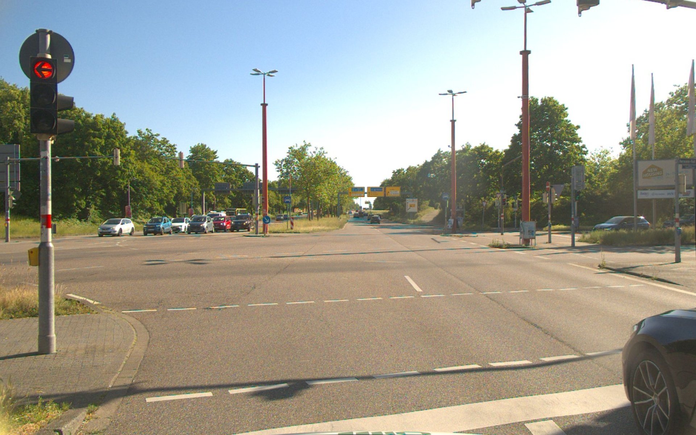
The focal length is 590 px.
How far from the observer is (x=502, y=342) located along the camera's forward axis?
295 inches

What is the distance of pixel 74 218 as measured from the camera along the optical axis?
216 feet

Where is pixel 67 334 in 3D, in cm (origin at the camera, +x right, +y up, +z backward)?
(-381, -153, -779)

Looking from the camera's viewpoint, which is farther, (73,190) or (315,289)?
(73,190)

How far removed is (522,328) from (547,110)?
204 ft

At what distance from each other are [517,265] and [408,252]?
7029 mm

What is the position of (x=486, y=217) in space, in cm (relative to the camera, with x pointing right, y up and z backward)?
(1752, -45, -7739)

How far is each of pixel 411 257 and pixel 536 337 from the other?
46.0 ft

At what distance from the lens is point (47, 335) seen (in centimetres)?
772

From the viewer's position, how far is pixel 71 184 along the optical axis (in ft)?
200

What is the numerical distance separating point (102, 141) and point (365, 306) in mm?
59015

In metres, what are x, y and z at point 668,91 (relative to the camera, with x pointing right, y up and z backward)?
(21.07, 7.78, -39.14)

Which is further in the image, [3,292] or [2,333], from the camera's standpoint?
[3,292]

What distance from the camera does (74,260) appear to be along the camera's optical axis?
2069 centimetres

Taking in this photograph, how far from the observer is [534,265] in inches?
732

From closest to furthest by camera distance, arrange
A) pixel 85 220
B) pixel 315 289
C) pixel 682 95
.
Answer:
pixel 315 289 < pixel 682 95 < pixel 85 220

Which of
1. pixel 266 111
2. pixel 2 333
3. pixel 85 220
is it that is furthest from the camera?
pixel 85 220

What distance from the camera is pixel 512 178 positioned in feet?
221

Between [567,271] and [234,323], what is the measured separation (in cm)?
1117

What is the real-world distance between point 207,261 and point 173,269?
2643 mm

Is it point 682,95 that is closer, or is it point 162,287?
point 162,287

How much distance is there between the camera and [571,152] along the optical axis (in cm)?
6151

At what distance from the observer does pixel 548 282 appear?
1428 centimetres
